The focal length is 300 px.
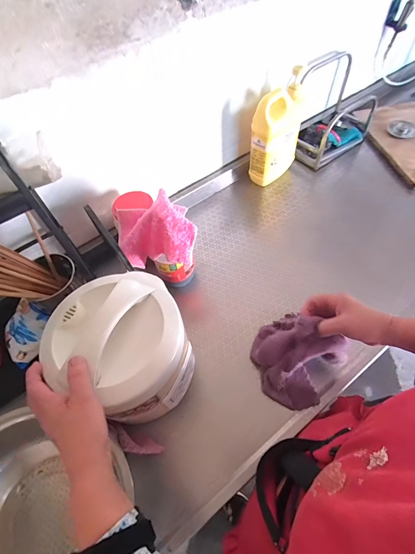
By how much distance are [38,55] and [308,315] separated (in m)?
0.576

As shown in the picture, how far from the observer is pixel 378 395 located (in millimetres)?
1328

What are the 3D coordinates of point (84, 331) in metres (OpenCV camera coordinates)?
(-0.179, 0.079, 0.429)

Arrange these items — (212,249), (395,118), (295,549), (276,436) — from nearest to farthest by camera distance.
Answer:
(295,549)
(276,436)
(212,249)
(395,118)

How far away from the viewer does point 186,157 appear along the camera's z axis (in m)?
0.791

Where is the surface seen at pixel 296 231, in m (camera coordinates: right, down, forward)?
(0.245, -0.124, 0.810)

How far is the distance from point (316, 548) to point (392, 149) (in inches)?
40.97

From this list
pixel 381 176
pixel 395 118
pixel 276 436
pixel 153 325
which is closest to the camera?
pixel 153 325

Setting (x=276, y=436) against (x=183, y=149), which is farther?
(x=183, y=149)

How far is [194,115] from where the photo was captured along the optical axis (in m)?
0.695

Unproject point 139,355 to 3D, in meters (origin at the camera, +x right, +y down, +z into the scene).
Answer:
(-0.095, 0.109, 0.413)

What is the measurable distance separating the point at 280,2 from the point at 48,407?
2.794 ft

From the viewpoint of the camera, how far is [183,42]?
542 millimetres

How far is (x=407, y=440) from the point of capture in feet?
0.758

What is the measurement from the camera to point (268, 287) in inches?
27.09

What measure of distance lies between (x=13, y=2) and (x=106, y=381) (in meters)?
0.509

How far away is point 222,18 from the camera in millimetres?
563

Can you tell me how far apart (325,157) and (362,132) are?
162 mm

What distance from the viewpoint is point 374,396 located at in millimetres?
1317

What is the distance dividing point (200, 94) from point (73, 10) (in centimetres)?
29.1

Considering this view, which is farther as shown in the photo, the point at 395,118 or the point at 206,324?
the point at 395,118

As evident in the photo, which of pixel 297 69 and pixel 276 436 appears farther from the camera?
pixel 297 69

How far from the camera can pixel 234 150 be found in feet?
2.722
